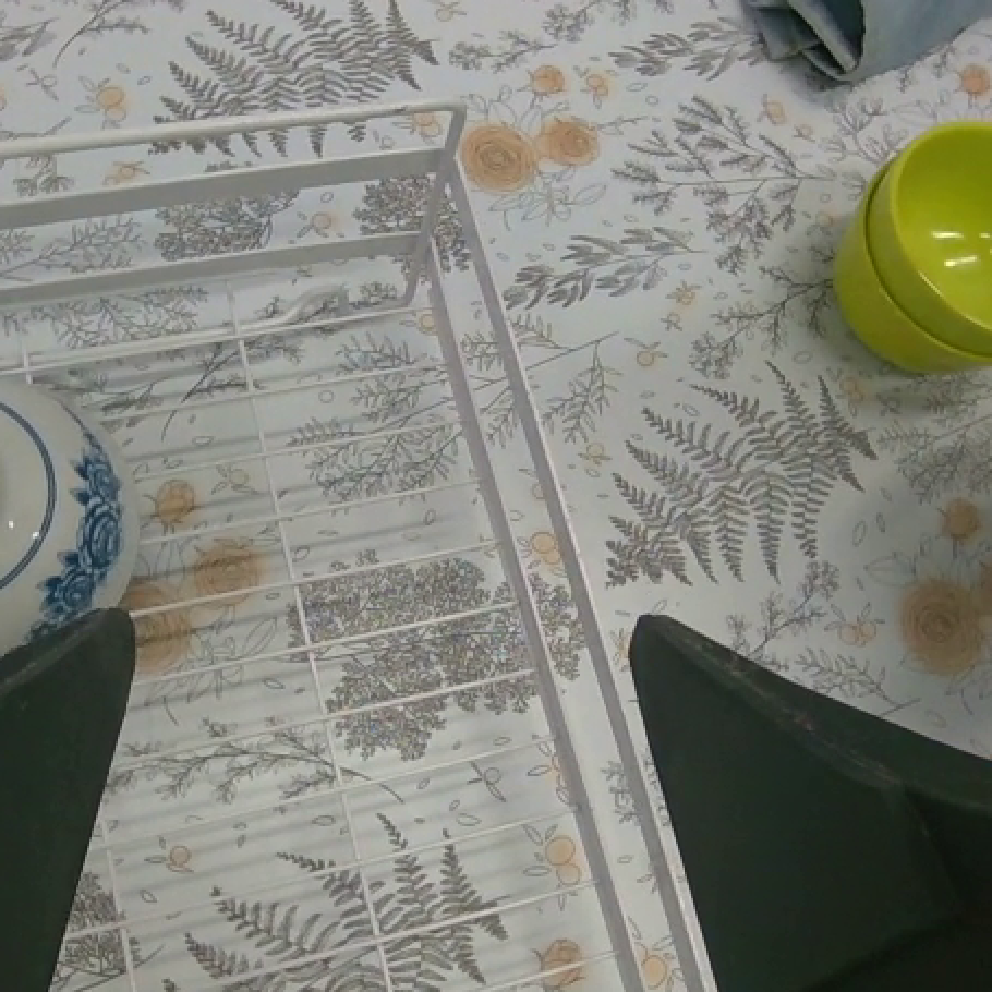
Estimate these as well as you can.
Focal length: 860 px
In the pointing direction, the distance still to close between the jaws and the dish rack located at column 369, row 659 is 4.3 in.
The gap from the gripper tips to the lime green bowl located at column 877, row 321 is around 14.0 in.
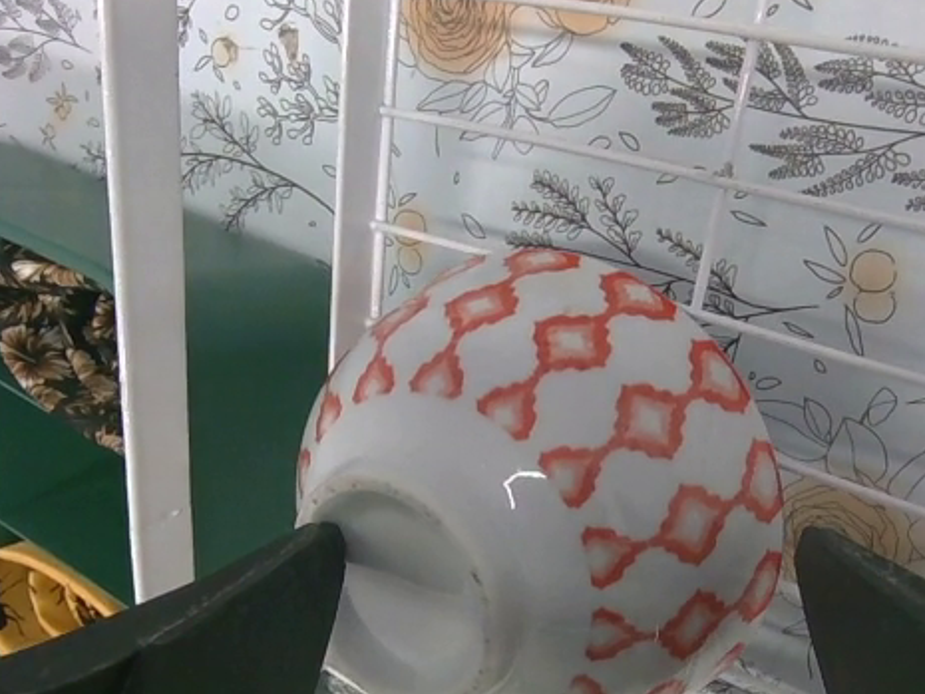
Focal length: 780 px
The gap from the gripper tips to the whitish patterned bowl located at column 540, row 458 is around 1.1 in.
